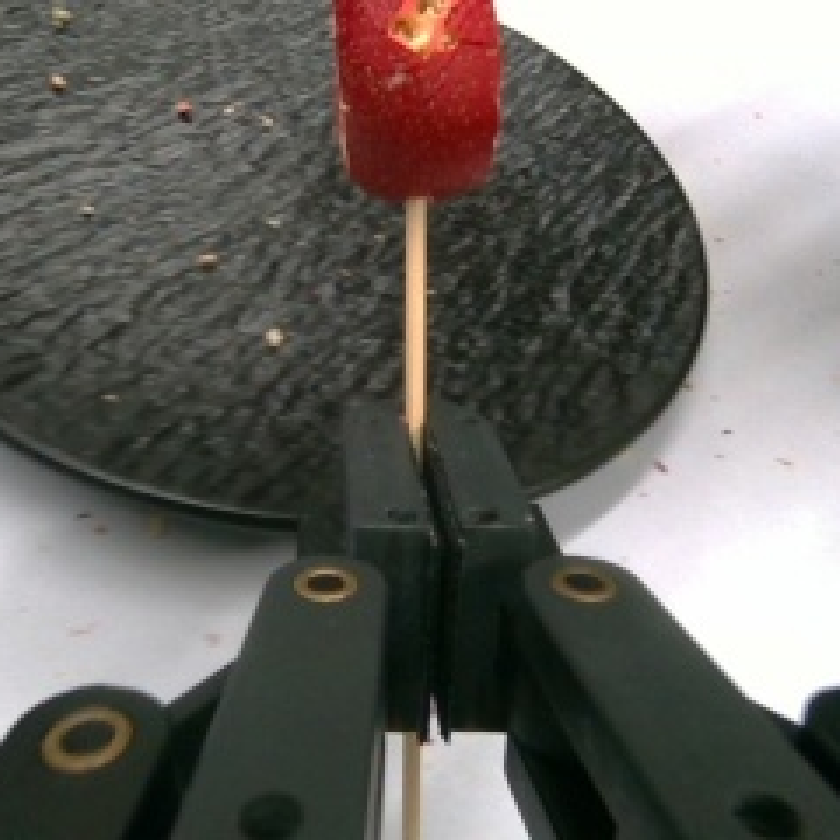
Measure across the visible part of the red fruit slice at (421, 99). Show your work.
True size ≈ 1.8 cm
Endpoints: (341, 99), (498, 99)
Apparent size = 498 - 341 = 157 px
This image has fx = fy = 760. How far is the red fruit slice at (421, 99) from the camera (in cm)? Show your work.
Depth = focal length * true size / apparent size = 760 * 1.8 / 157 = 8.7 cm
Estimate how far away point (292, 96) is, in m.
0.227
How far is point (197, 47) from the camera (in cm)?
22.8
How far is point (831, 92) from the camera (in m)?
0.307
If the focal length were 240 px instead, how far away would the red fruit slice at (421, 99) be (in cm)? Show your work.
Depth = focal length * true size / apparent size = 240 * 1.8 / 157 = 2.8 cm
